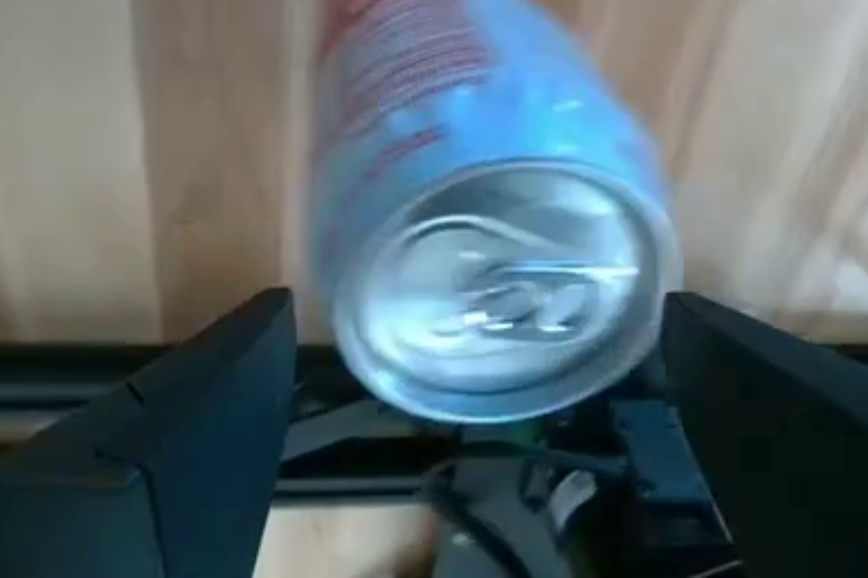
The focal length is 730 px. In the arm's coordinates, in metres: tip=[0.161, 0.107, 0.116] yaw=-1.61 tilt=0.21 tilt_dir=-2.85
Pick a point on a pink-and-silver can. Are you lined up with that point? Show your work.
Pink-and-silver can: pixel (482, 183)
Where the gripper would land: (485, 263)
Error right in the picture ~ -0.001 m
Error up in the picture ~ 0.016 m
Picture right, in the arm's axes = (cos(yaw), sin(yaw)) = (cos(-1.61), sin(-1.61)) = (-0.039, -0.999)
Picture up, in the arm's axes = (-sin(yaw), cos(yaw)) = (0.999, -0.039)
Move = error right * picture right + error up * picture up = -0.001 * (-0.039, -0.999) + 0.016 * (0.999, -0.039) = (0.016, 0.000) m
New position = tip + move = (0.161, 0.107) + (0.016, 0.000) = (0.177, 0.107) m
Length of the move = sqrt(0.016**2 + 0.000**2) = 0.016 m
Lined up (within 0.02 m)? 0.016 < 0.02, so yes
